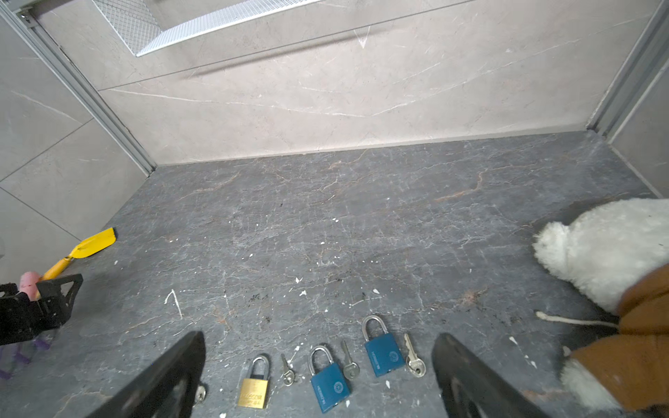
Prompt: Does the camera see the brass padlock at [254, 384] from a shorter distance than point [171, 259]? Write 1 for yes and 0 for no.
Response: 1

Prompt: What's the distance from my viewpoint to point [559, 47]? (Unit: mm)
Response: around 403 millimeters

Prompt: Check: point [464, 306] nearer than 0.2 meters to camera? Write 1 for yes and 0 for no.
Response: 0

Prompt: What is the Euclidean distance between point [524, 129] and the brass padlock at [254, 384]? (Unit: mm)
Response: around 673 millimeters

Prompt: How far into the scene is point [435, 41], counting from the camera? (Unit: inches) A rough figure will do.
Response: around 17 inches

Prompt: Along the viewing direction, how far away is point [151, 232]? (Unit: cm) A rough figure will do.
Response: around 56 centimeters

